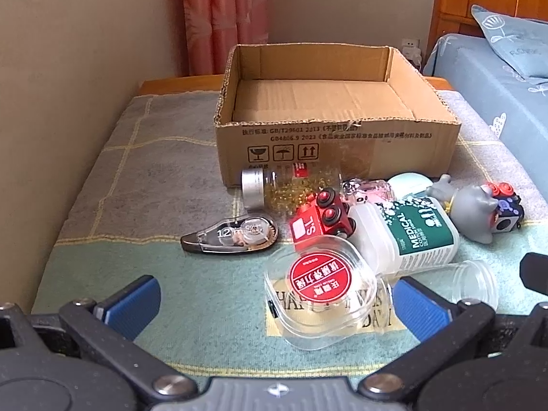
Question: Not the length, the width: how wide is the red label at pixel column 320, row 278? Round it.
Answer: 4cm

